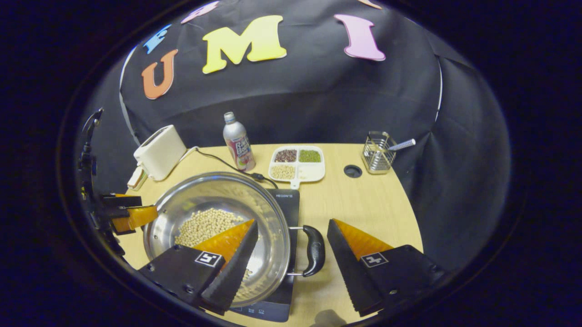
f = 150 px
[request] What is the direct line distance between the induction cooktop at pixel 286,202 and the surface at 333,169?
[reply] Roughly 0.194 m
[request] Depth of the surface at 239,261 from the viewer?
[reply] Roughly 0.078 m
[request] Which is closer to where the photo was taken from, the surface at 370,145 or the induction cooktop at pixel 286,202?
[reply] The induction cooktop at pixel 286,202
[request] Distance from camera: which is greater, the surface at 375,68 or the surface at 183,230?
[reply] The surface at 375,68
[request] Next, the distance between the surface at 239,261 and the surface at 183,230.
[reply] Roughly 0.252 m
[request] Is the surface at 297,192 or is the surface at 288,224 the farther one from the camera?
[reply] The surface at 297,192
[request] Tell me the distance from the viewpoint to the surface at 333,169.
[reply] Roughly 0.413 m
